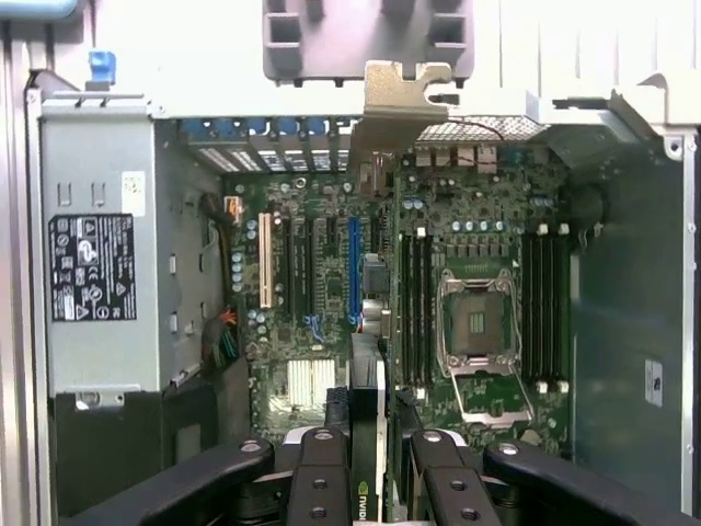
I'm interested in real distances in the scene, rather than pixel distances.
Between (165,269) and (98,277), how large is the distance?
0.038m

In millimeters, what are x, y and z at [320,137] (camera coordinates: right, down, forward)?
(-20, -89, 296)

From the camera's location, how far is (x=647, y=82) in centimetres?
27.6

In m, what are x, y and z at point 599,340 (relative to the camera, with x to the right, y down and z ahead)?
(0.216, 0.062, 0.369)

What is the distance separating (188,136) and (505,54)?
1.058ft

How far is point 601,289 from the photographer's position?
366 millimetres

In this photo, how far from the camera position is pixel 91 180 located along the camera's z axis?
255 millimetres

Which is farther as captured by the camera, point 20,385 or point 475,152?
point 20,385

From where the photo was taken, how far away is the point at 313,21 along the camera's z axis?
0.416 metres

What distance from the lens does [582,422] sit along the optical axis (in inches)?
15.59

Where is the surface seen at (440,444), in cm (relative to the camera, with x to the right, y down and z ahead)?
(2.2, 4.2, 10.3)

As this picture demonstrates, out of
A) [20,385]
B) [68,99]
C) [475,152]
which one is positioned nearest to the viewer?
[68,99]

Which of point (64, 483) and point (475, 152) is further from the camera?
point (475, 152)

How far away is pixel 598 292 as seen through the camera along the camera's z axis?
0.372m

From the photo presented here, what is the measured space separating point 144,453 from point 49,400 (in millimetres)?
65

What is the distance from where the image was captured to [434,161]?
39.5 cm

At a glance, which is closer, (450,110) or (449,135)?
(450,110)

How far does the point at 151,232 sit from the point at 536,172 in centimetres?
34.1

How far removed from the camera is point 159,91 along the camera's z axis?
0.822ft

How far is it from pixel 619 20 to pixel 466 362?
37.5 cm

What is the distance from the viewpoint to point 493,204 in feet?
1.343

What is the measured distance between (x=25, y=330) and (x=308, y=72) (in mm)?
367

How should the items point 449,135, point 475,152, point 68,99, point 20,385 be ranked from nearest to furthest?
1. point 68,99
2. point 449,135
3. point 475,152
4. point 20,385
